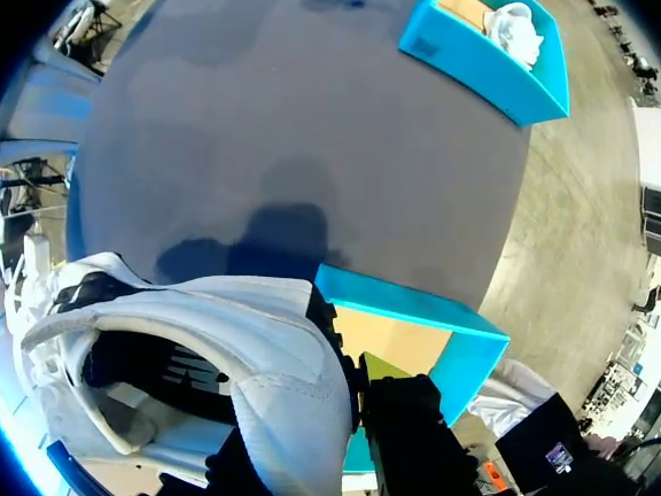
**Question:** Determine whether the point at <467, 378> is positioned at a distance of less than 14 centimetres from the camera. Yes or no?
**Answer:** no

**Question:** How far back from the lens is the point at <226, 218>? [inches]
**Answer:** 13.9 inches

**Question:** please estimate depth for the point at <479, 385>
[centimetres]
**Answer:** 29.7 centimetres

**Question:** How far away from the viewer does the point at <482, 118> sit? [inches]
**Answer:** 13.5 inches

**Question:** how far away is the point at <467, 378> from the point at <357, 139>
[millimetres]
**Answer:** 443 millimetres

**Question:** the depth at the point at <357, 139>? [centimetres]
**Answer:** 34.4 centimetres

